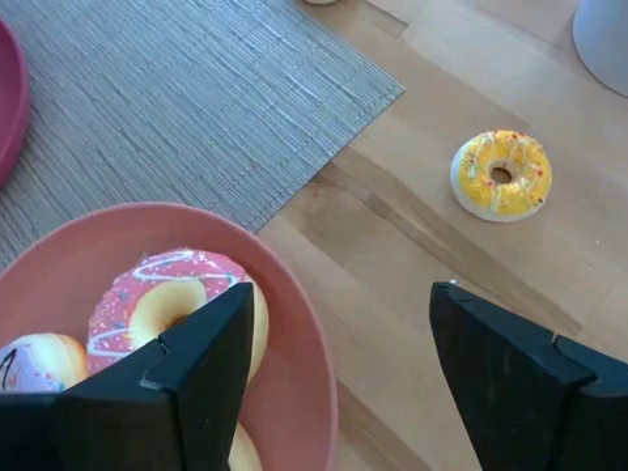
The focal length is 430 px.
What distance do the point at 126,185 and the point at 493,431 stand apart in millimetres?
244

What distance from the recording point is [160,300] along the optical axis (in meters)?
0.197

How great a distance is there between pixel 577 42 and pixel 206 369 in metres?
0.277

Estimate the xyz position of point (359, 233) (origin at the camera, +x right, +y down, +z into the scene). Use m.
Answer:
(0.025, -0.001, 0.234)

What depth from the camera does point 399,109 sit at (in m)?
0.252

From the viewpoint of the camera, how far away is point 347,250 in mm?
232

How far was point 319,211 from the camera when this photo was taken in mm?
240

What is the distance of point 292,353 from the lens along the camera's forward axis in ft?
0.668

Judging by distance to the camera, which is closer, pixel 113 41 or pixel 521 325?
pixel 521 325

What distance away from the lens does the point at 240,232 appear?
20.9 cm

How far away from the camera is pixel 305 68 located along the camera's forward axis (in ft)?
0.878

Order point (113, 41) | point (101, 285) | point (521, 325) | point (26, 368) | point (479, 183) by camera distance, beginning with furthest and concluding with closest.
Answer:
1. point (113, 41)
2. point (101, 285)
3. point (479, 183)
4. point (26, 368)
5. point (521, 325)

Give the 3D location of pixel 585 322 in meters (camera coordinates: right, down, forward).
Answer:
(0.133, 0.042, 0.207)

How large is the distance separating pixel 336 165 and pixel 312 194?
0.022 metres

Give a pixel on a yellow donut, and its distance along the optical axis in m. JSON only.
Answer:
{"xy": [500, 175], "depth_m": 0.227}

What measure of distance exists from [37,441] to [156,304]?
171 millimetres

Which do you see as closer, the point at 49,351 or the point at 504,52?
the point at 49,351

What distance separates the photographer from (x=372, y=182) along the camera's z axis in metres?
0.241
